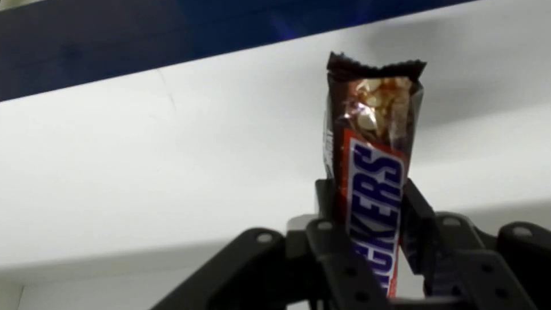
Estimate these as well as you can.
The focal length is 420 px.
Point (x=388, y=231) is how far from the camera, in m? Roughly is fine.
approx. 0.15 m
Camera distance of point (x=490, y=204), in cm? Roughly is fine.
approx. 35 cm
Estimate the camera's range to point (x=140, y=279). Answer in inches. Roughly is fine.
approx. 20 in
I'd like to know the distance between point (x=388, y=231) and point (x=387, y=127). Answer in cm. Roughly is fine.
approx. 4 cm
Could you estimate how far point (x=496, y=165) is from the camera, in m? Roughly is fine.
approx. 0.29 m
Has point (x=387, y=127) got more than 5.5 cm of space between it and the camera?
yes
